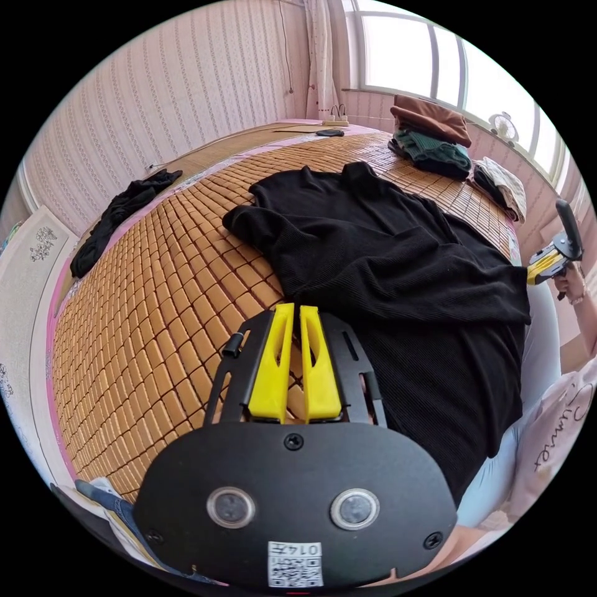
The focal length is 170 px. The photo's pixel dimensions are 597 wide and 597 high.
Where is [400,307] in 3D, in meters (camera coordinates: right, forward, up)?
(0.120, 0.192, -0.003)

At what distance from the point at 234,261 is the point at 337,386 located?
24.4 cm

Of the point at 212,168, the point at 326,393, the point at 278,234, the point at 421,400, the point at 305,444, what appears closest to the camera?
the point at 305,444

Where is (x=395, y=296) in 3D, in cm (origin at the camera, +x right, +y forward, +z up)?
(12.0, 20.3, 1.0)

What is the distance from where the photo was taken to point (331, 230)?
25.5 cm

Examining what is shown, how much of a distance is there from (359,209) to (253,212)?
20.3 cm

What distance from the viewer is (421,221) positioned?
27.3 cm

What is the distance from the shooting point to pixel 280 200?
12.87 inches

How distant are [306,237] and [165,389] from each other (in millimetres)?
291

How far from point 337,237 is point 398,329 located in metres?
0.153

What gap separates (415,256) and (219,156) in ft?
3.340

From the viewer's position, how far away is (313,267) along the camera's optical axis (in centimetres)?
23.6

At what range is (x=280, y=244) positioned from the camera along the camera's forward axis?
243mm

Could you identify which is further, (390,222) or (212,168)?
(212,168)

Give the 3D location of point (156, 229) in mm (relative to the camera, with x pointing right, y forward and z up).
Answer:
(-392, 351, 204)

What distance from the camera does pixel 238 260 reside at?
25.8 cm

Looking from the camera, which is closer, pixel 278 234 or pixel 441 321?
pixel 441 321

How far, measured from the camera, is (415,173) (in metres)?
0.427

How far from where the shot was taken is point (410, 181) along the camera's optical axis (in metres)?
0.384

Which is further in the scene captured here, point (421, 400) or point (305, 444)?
point (421, 400)

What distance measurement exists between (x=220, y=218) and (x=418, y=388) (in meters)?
0.445

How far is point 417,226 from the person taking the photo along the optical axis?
0.265 m

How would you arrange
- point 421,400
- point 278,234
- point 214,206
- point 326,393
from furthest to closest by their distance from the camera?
point 214,206 → point 278,234 → point 421,400 → point 326,393
